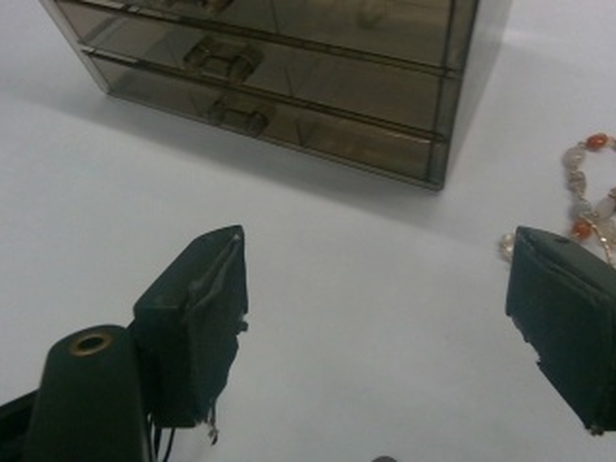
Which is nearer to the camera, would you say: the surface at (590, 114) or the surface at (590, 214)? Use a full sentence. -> Between the surface at (590, 214) and the surface at (590, 114), the nearer to the camera turns out to be the surface at (590, 214).
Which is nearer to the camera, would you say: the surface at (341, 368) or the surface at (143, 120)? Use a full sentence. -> Between the surface at (143, 120) and the surface at (341, 368), the nearer to the camera turns out to be the surface at (341, 368).
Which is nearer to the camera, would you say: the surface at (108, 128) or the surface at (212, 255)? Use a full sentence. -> Between the surface at (212, 255) and the surface at (108, 128), the nearer to the camera turns out to be the surface at (212, 255).
